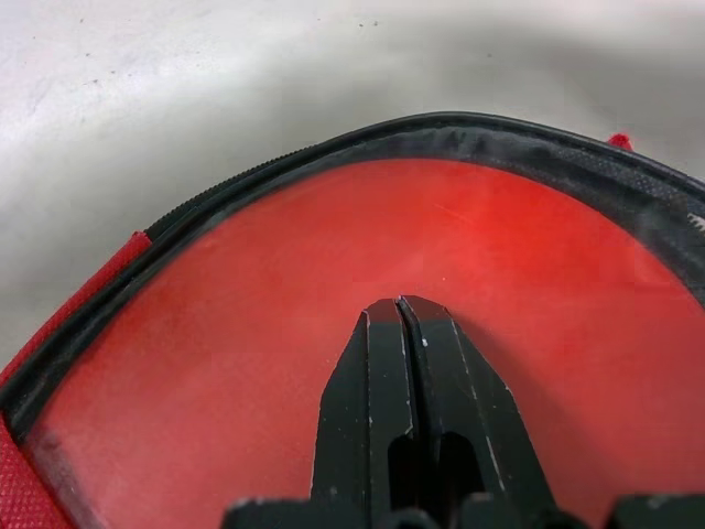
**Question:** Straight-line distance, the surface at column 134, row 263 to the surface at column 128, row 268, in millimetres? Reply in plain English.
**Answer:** The distance of the surface at column 134, row 263 from the surface at column 128, row 268 is about 2 millimetres.

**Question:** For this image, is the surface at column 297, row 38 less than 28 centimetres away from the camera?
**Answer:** yes

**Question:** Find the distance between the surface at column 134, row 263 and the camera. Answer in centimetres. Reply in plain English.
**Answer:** From the viewpoint of this photo, the surface at column 134, row 263 is 11.5 centimetres away.

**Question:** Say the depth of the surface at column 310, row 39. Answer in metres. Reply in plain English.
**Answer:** The depth of the surface at column 310, row 39 is 0.193 metres.

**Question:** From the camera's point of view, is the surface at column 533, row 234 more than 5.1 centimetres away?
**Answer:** yes

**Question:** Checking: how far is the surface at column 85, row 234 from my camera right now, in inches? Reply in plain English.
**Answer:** From the viewpoint of this photo, the surface at column 85, row 234 is 5.6 inches away.

